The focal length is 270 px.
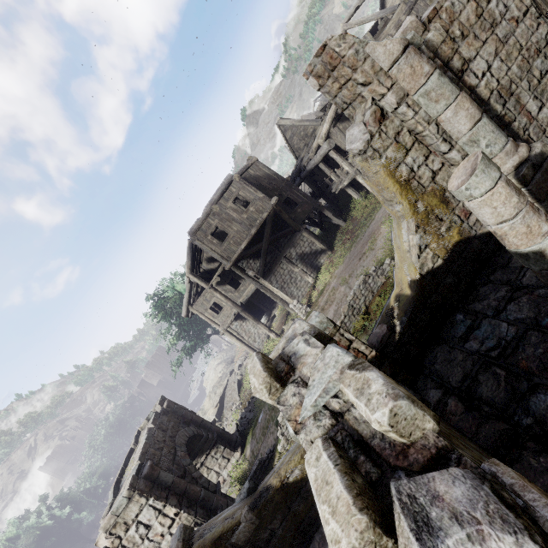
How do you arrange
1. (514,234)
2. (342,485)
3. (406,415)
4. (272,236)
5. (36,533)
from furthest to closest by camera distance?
1. (36,533)
2. (272,236)
3. (514,234)
4. (406,415)
5. (342,485)

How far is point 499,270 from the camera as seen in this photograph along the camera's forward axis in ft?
20.0

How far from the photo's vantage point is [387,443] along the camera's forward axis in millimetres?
1533

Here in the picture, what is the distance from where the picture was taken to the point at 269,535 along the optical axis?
5.84 m

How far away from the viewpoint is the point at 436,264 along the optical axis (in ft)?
20.3

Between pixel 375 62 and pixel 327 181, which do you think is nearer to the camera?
pixel 375 62

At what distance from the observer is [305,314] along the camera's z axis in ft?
57.2

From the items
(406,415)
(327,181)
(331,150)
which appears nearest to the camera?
(406,415)

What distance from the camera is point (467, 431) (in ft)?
15.3

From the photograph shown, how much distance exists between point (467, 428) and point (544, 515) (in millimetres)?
4630

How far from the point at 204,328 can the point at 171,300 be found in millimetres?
4889

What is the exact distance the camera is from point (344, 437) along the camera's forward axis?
1692mm

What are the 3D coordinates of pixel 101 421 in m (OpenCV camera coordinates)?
(-40.54, 34.70, 64.38)

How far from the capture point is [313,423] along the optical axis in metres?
1.89

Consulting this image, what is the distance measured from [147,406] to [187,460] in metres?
74.2

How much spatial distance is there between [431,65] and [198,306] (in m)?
19.5

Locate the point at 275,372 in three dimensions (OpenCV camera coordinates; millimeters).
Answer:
(11, 860, 2402)

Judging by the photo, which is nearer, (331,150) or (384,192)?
(384,192)

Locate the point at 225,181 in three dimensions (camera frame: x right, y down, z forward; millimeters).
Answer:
(-2894, -5506, 16391)

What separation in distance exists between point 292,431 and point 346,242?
17.3m

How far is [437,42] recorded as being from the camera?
5754mm

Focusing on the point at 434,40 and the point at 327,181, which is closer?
the point at 434,40

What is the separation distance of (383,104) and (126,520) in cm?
1472
